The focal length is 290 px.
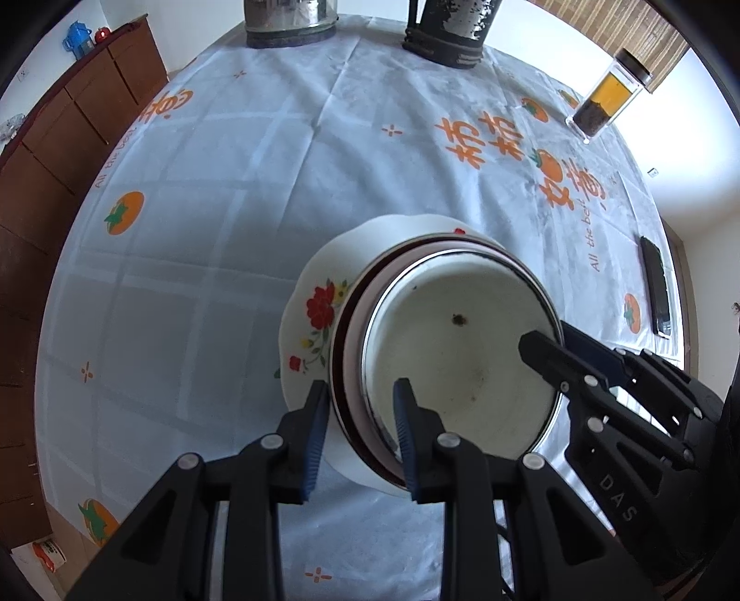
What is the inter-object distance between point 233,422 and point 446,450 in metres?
0.16

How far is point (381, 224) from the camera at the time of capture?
0.562 ft

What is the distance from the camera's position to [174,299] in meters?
0.19

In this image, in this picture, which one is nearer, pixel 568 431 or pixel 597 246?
pixel 568 431

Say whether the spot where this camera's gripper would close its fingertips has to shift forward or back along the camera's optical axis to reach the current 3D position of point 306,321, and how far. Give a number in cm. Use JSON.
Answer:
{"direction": "forward", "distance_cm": 2.9}

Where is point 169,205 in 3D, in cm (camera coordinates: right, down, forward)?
(-18.3, -10.5, 20.8)

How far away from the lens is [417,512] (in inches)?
6.91

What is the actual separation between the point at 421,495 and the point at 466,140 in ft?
1.06

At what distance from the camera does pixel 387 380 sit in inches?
5.76

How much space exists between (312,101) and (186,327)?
269mm

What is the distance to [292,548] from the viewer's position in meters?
0.16

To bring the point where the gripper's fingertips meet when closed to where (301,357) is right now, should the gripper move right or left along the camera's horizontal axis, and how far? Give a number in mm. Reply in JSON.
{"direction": "left", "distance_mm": 33}

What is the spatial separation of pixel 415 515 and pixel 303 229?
9.51 inches

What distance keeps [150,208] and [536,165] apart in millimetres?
434

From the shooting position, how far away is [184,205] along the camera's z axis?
0.21 metres

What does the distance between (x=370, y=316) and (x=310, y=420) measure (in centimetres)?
4.6

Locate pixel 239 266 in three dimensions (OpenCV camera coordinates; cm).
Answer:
(-9.5, -3.8, 20.2)

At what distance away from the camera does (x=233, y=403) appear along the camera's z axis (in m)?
0.18

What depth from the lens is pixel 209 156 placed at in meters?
0.22

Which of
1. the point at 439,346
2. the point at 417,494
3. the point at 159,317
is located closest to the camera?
the point at 417,494

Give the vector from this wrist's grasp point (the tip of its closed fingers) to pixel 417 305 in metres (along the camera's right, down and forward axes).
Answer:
(0.030, -0.040, 0.020)

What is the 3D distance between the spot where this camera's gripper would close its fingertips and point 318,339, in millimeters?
44

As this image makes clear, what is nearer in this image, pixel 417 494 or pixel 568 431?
pixel 417 494

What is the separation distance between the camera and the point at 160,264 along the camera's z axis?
0.642 ft

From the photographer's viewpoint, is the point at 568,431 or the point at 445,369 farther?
the point at 568,431

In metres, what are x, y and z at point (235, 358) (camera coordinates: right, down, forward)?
(-0.091, 0.030, 0.188)

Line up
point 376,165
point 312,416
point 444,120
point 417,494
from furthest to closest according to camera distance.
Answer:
point 444,120
point 376,165
point 312,416
point 417,494
